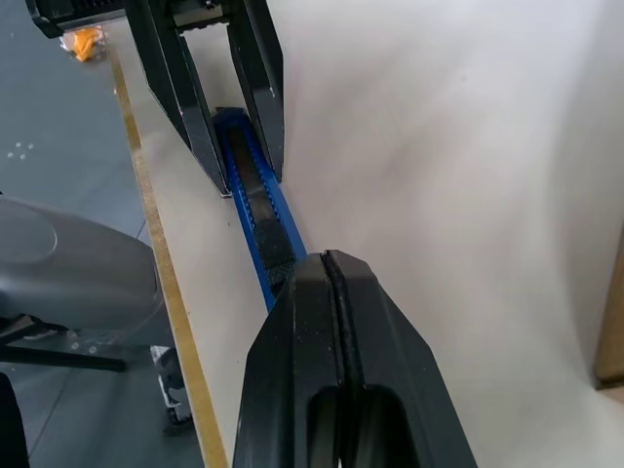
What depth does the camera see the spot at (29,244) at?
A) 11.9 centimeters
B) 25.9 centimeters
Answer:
B
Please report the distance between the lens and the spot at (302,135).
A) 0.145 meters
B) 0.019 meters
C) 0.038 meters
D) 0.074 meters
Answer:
A
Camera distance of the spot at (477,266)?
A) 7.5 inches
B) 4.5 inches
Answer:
B
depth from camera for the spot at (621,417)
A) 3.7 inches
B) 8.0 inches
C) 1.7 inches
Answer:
A
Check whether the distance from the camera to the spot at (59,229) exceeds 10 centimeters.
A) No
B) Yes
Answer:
B
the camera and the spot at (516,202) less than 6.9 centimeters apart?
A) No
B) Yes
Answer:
A
